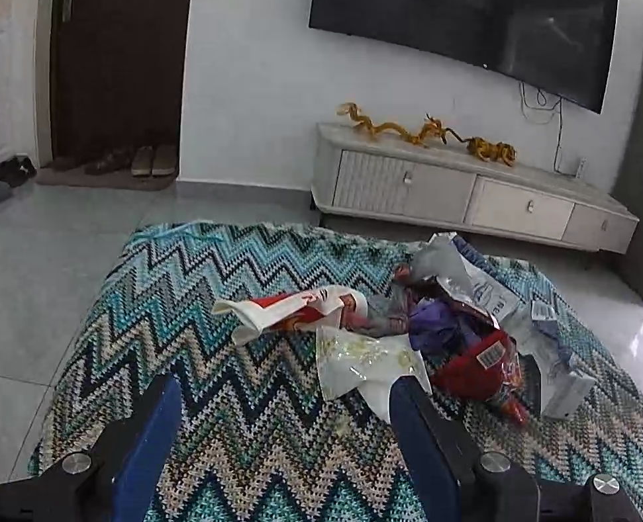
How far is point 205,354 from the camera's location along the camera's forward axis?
32.0cm

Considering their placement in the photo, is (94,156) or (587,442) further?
(94,156)

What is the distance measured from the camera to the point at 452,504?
65mm

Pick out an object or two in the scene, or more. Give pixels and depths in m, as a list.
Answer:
- zigzag-patterned cloth (266, 480): 0.232 m

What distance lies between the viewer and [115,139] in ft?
6.968

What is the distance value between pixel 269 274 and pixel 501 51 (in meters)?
1.689

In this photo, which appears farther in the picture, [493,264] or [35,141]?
[35,141]

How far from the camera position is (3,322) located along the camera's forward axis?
0.891 metres

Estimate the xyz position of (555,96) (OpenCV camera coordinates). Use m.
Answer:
(1.207, -0.842, 1.706)

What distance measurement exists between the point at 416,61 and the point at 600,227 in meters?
1.258

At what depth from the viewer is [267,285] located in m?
0.428

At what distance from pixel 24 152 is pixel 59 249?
3.738 ft

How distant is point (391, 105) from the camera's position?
5.385 feet

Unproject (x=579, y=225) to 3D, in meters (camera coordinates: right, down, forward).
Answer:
(1.310, -0.189, 1.758)

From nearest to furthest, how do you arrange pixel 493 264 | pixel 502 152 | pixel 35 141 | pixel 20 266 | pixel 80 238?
1. pixel 493 264
2. pixel 20 266
3. pixel 80 238
4. pixel 502 152
5. pixel 35 141

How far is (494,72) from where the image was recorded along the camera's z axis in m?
1.628

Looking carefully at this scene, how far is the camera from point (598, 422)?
31.5cm

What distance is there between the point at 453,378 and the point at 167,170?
6.297ft
